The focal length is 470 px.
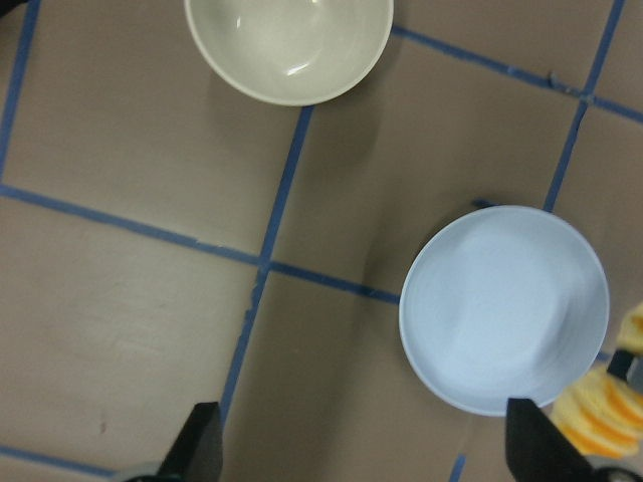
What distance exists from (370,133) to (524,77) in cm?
15.5

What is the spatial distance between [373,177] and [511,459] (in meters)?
0.317

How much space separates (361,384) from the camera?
0.453m

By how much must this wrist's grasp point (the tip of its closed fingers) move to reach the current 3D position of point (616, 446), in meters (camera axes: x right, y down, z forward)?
(0.194, 0.086, 0.167)

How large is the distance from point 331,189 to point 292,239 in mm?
58

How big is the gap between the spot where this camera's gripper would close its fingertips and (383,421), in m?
0.325

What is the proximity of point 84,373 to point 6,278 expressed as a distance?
4.29 inches

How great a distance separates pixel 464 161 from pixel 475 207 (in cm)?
4.5

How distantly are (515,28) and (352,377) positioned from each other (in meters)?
0.361

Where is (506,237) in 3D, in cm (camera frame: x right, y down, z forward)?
(17.5, -0.5, 44.7)

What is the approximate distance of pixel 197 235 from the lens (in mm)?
424

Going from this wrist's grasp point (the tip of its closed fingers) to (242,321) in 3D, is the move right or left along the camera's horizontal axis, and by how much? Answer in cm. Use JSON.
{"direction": "left", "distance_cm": 8.9}

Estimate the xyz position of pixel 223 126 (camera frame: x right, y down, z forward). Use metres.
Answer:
(-0.090, -0.104, 0.415)

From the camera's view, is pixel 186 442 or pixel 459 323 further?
pixel 459 323

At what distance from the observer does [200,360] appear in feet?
1.431

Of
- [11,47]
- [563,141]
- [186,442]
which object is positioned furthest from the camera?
[563,141]

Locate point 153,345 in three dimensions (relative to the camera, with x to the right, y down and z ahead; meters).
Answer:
(-0.158, 0.095, 0.431)

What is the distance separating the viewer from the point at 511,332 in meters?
0.460

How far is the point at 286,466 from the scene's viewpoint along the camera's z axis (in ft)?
1.495

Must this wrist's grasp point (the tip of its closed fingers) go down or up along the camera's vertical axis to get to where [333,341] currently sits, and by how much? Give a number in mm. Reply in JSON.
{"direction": "down", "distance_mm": 37}

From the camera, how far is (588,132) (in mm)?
447

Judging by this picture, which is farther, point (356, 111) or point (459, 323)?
point (459, 323)

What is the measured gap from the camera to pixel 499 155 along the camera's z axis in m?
0.441

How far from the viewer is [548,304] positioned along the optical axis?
18.12 inches

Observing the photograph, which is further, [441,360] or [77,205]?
[441,360]

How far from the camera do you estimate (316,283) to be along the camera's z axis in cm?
43.8

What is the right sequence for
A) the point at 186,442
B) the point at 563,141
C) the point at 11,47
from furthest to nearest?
the point at 563,141
the point at 11,47
the point at 186,442
